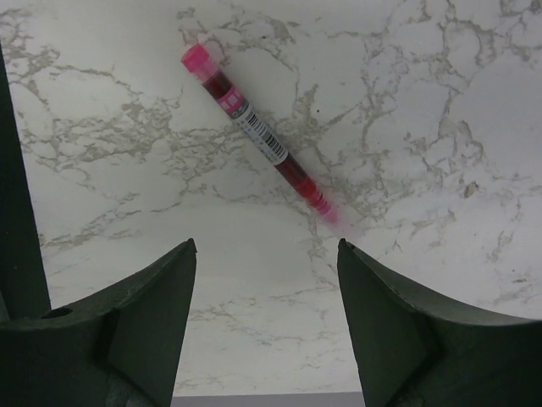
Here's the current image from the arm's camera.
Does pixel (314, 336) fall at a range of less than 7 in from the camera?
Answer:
no
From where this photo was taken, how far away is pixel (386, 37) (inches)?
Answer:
4.9 in
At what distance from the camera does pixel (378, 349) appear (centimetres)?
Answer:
9.4 cm
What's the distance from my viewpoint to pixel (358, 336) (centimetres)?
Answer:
11.4 cm
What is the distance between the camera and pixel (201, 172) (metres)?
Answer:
0.160 m
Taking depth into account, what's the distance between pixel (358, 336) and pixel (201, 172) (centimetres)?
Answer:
9.9 cm
